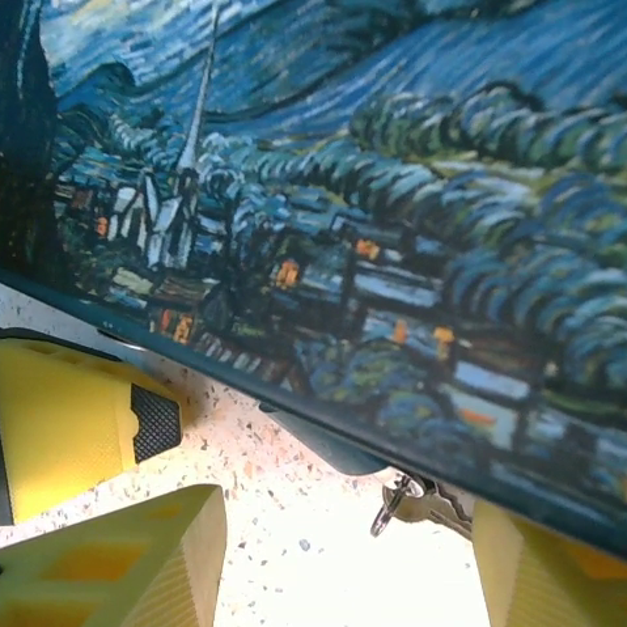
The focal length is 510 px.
The lateral shift required before the jaws line up with the small metal key at (439, 503) is 2 centimetres to the right.
The forward distance from the fingertips along the approach axis to the small metal key at (439, 503) is 2 centimetres.
